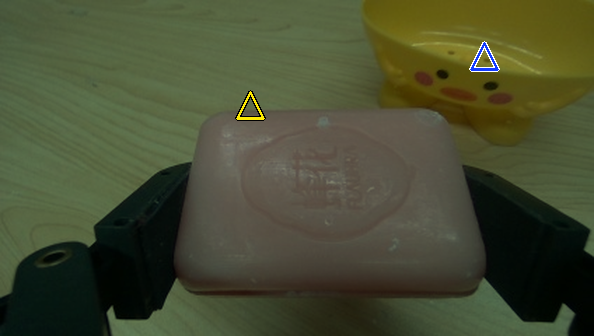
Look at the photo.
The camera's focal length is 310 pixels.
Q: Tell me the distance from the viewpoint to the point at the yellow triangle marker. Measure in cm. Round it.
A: 21 cm
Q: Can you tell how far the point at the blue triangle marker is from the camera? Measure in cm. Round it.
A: 19 cm
